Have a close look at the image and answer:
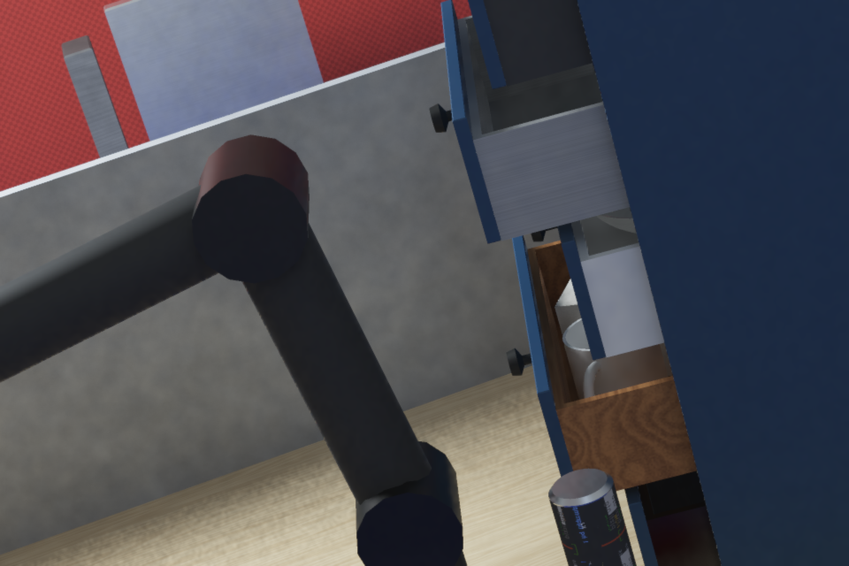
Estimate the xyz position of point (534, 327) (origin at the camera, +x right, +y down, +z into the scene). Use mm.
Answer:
(103, 42, 1840)

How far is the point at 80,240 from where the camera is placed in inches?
86.71

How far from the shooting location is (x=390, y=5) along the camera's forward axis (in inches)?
186.08

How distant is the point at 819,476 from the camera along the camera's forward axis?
1.728 meters

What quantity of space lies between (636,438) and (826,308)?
0.205 m

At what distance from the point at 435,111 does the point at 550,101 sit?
0.187m

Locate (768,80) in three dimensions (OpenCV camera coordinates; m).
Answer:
(0.278, -0.163, 1.587)

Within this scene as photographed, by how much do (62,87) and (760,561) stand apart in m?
3.137

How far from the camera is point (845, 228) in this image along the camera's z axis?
1638 mm

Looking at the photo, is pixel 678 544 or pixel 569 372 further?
pixel 569 372

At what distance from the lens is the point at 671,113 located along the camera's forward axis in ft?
5.239

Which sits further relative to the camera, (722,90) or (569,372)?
(569,372)

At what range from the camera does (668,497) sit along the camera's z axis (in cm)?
197.3

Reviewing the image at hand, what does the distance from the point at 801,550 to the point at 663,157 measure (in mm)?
397

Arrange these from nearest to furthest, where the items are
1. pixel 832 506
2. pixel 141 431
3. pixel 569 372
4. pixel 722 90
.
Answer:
pixel 722 90 → pixel 832 506 → pixel 569 372 → pixel 141 431

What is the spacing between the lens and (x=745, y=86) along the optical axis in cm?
158.9

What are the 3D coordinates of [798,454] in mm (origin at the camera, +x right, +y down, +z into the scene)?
(327, 150, 1719)

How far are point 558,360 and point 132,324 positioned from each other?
23.18 inches

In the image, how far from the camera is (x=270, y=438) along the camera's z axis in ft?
7.646

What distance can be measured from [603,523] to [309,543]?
64.8 cm

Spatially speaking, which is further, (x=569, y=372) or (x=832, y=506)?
(x=569, y=372)

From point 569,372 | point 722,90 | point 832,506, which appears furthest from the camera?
point 569,372

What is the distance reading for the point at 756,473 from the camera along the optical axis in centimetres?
172.6
